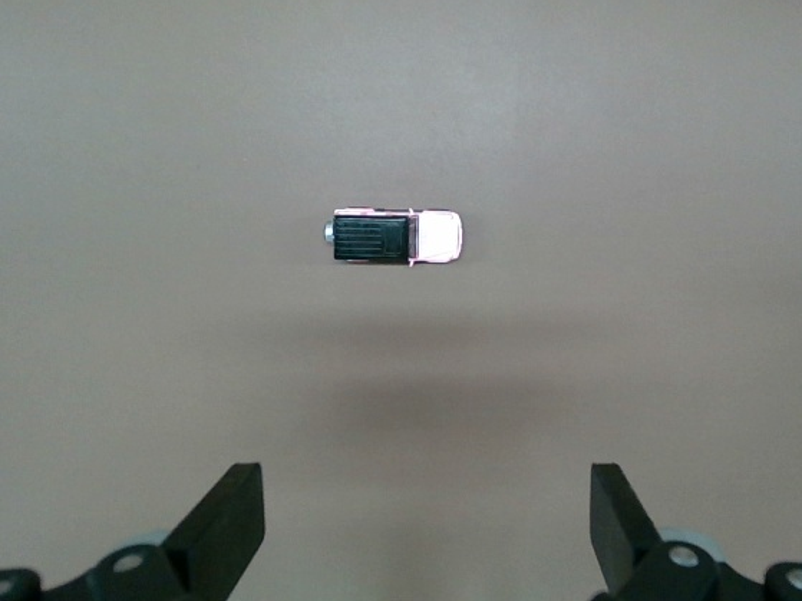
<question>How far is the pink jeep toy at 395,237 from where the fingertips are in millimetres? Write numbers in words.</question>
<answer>Three hundred seventy-seven millimetres</answer>
